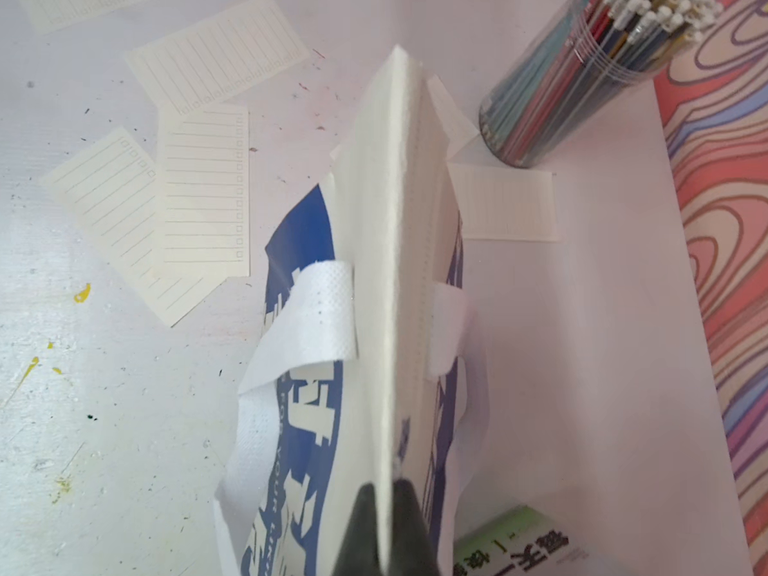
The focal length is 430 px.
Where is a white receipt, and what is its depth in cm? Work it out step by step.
Location: (242, 46)
Endpoints: (145, 90), (290, 26)
Span in the image = √((290 − 145)² + (90 − 26)²) = 158 px
Real span ≈ 13.8 cm
Distance from the camera = focal length × real span ÷ span in the image = 430 × 13.8 ÷ 158 = 37.6 cm
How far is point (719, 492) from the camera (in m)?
0.433
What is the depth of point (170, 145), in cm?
35.2
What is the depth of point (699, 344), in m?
0.466
